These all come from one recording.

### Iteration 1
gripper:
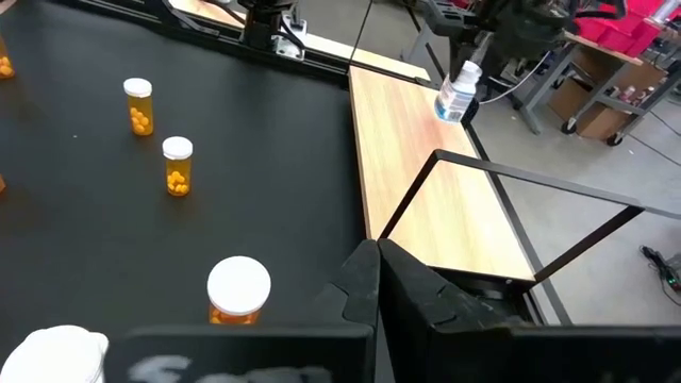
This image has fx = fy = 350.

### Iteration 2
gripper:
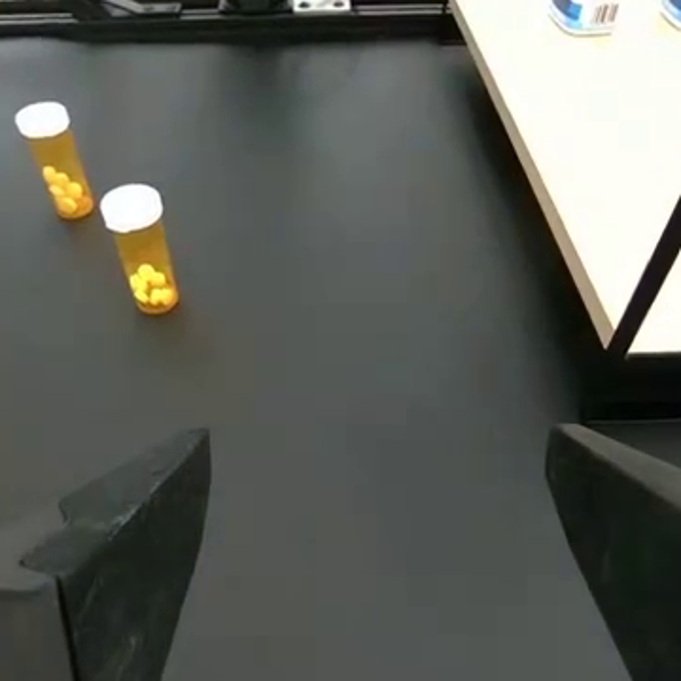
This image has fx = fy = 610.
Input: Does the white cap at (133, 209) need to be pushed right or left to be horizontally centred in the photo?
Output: right
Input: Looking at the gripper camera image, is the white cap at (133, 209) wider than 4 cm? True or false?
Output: false
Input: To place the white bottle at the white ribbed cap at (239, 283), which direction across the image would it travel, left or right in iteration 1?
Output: left
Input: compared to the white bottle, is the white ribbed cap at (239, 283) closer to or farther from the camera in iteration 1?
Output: closer
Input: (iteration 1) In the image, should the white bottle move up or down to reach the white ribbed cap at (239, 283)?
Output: down
